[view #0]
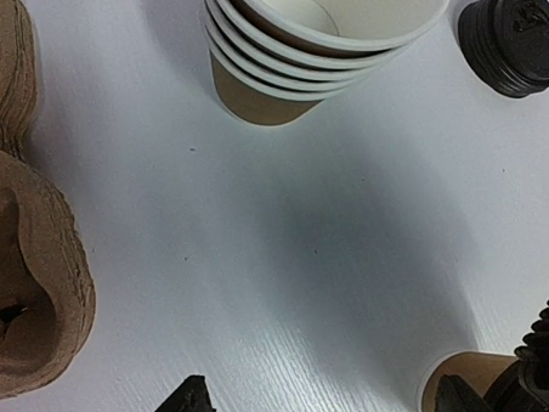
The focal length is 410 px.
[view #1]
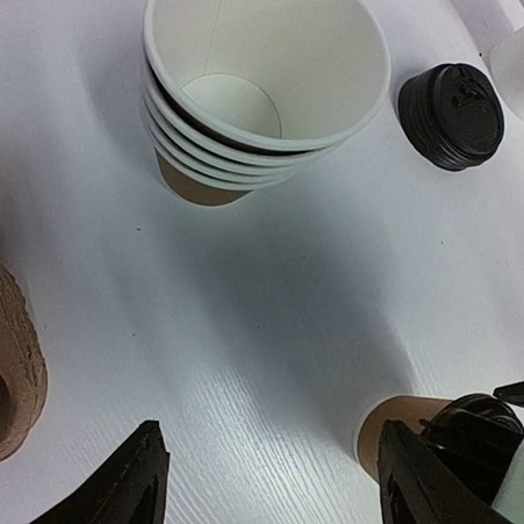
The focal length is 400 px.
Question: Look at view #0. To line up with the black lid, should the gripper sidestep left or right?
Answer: right

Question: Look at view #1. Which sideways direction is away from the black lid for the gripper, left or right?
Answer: left

